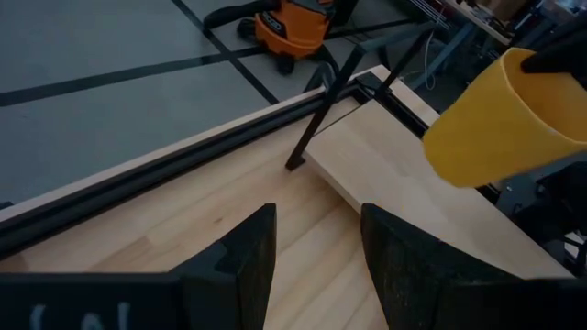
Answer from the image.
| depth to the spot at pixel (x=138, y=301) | 0.03 meters |
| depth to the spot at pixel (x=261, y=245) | 0.08 meters |
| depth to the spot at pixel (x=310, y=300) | 0.29 meters |
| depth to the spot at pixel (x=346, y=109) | 0.51 meters |
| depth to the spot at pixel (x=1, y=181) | 1.00 meters |
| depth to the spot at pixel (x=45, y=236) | 0.24 meters |
